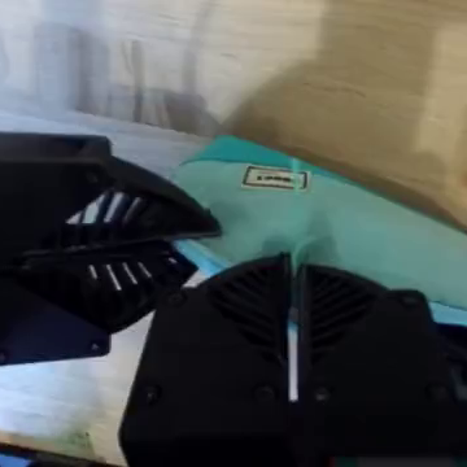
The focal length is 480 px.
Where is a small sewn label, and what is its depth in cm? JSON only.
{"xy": [263, 177], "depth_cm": 22.5}
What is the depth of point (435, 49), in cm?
25.1
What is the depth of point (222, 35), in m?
0.256
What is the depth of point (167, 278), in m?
0.210
